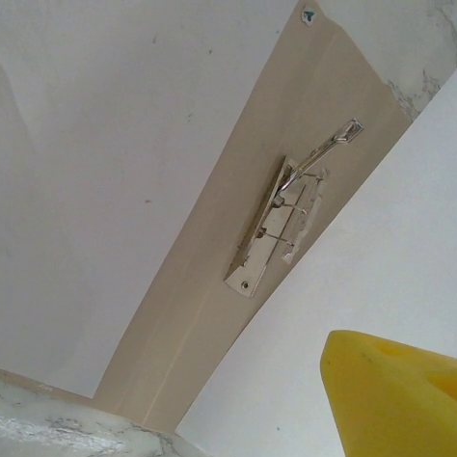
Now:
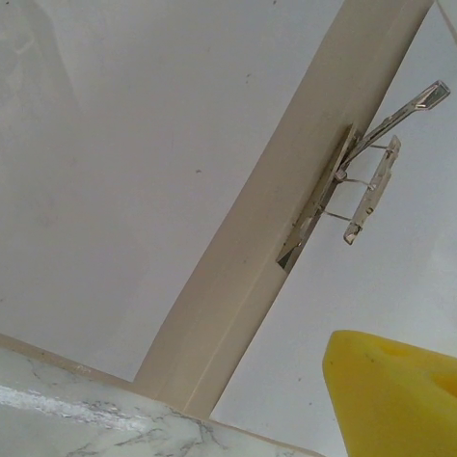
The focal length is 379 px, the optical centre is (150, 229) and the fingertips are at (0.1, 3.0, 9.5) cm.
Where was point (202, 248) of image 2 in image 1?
[154, 271]
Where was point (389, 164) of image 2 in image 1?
[319, 190]
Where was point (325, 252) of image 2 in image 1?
[267, 270]
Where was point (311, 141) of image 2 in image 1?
[250, 171]
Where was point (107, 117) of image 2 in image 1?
[61, 156]
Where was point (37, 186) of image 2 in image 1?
out of view
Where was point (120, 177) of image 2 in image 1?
[75, 210]
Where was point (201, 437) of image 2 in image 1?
[162, 449]
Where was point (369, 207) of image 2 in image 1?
[303, 229]
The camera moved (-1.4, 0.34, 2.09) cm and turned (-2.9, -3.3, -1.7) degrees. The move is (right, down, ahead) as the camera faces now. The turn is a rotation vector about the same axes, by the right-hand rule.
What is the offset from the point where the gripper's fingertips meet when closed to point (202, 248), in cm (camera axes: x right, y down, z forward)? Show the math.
Match in image 1: (154, 271)
Lens distortion: small
With the camera's turn undone = (154, 271) rotated by (2.9, 3.3, 1.7) degrees = (175, 252)
Disparity in x = 175 − 202 = -27 px
Pixels from centre = 175 − 150 = 25 px
Depth = (focal length × move right − pixels from centre × move ahead) ÷ disparity = (379 × (-1.4) − 25 × 2.09) ÷ (-27) = (-530.6 − 52.25) ÷ (-27) = -582.85 ÷ (-27) = 21.6 cm
Right of the camera = (x − centre x) × depth ÷ focal length = (202 − 150) × 21.6 ÷ 379 = 3.0 cm
Down from the camera = (y − centre y) × depth ÷ focal length = (248 − 229) × 21.6 ÷ 379 = 1.1 cm
Offset = (right, down, depth) − fingertips = (3.0, 1.1, 21.6) − (0.1, 3.0, 9.5) = (2.9, -1.9, 12.1) cm
Between the fingers? no
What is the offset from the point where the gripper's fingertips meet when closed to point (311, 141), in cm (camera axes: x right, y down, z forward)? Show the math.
Match in image 1: (250, 171)
Lens distortion: small
With the camera's turn undone = (250, 171) rotated by (2.9, 3.3, 1.7) degrees = (277, 153)
Disparity in x = 277 − 311 = -34 px
Pixels from centre = 277 − 150 = 127 px
Depth = (focal length × move right − pixels from centre × move ahead) ÷ disparity = (379 × (-1.4) − 127 × 2.09) ÷ (-34) = (-530.6 − 265.43) ÷ (-34) = -796.03 ÷ (-34) = 23.4 cm
Right of the camera ≈ 10.1 cm
Down from the camera ≈ -5.5 cm
Offset = (right, down, depth) − fingertips = (10.1, -5.5, 23.4) − (0.1, 3.0, 9.5) = (10.0, -8.5, 13.9) cm
Between the fingers? no
